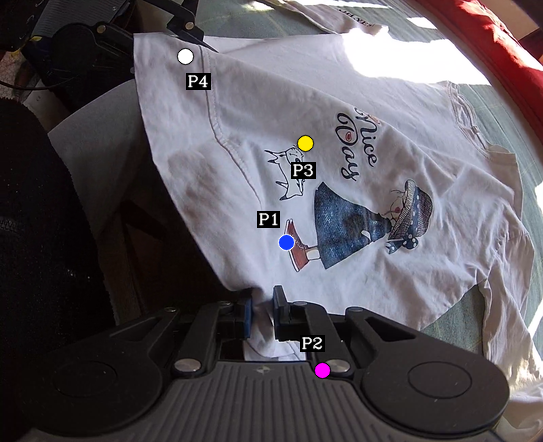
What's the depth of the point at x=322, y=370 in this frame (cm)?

5.5

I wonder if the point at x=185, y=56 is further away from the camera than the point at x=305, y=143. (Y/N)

N

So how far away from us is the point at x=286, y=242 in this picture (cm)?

20.4

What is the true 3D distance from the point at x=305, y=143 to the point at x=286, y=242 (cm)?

9.1

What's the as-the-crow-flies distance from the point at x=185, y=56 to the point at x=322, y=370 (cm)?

20.5

